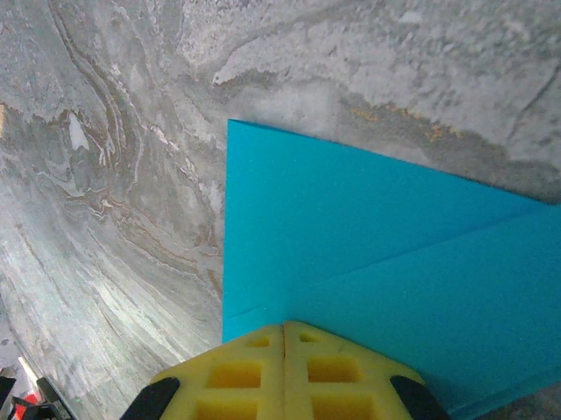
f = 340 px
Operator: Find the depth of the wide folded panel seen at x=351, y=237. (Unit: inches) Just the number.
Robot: 2.8
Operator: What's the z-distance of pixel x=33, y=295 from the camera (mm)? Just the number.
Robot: 360
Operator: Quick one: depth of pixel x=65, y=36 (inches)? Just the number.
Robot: 5.7
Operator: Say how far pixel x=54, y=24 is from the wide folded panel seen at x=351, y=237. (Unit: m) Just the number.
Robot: 0.163
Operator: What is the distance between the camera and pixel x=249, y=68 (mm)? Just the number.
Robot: 80
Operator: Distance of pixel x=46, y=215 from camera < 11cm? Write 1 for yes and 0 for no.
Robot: 0
